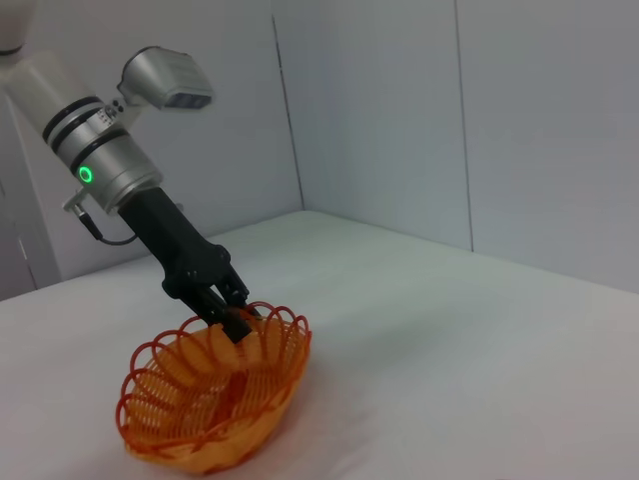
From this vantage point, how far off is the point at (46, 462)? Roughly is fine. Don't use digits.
forty-two centimetres
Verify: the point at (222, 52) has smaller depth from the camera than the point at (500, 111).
no
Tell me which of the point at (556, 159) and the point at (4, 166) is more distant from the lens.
the point at (4, 166)
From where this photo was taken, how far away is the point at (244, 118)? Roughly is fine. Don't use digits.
ninety-three centimetres
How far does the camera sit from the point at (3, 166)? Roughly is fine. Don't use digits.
ninety-one centimetres
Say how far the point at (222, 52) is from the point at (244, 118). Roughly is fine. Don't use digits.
ten centimetres
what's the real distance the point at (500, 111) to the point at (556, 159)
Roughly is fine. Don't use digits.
seven centimetres
